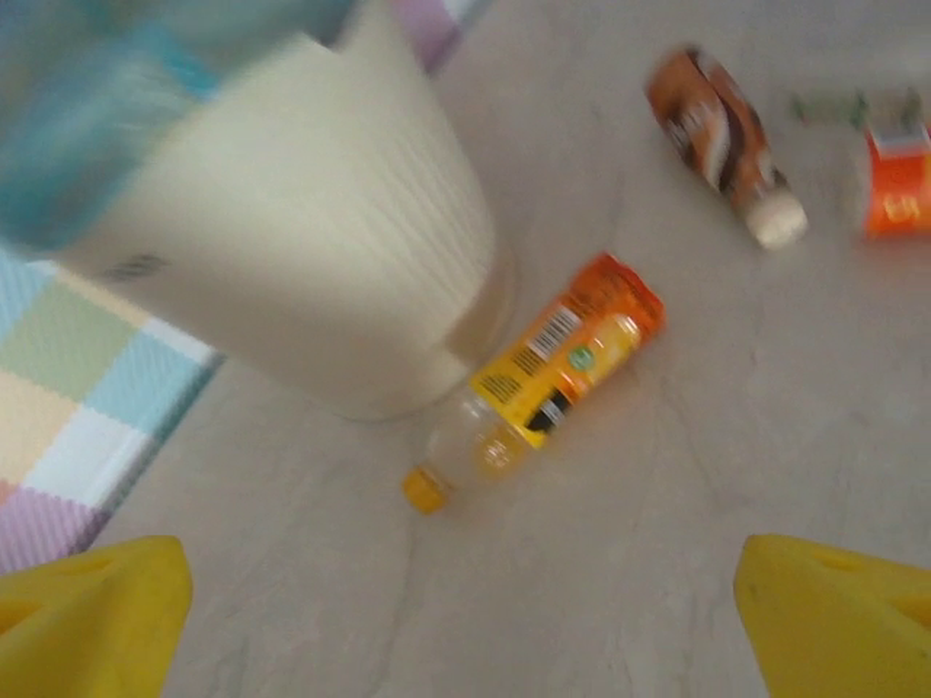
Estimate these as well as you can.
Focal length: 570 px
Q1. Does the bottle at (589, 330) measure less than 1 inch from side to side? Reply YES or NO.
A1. NO.

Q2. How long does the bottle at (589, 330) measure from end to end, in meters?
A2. 0.200 meters.

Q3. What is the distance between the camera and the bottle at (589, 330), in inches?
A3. 13.6 inches.

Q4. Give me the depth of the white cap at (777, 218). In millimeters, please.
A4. 362 millimeters.

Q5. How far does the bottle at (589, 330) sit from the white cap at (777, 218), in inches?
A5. 5.7 inches.

